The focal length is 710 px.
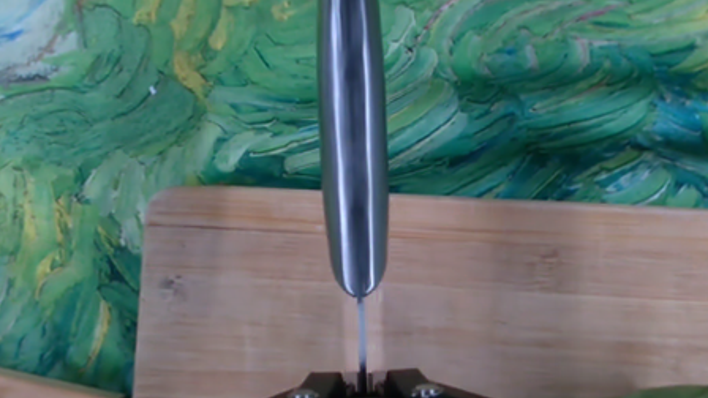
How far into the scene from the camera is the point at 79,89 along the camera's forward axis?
1.142 ft

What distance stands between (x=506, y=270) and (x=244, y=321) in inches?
4.29

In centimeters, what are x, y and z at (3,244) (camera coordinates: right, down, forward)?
(-15.4, 2.0, 34.6)

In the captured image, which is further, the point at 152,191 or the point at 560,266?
the point at 152,191

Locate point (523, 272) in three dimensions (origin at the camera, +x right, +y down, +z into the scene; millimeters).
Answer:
(67, 29, 317)

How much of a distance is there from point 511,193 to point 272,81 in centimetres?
11.5

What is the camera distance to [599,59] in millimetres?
352

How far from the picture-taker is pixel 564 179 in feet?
1.089

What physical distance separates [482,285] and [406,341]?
38mm

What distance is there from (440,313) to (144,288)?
0.122 m

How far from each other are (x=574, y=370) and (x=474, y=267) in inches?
2.27

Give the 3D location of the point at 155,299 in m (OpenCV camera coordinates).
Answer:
(-0.083, 0.041, 0.324)

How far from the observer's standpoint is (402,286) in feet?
1.046

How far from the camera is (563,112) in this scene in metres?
0.323

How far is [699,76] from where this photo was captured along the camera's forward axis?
0.343 metres

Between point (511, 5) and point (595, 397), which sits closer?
point (595, 397)

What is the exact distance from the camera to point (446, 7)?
35.8cm

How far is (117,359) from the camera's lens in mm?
339

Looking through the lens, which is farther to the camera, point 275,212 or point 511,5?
point 511,5

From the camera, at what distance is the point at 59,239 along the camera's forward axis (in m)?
0.344

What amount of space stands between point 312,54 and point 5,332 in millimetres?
181
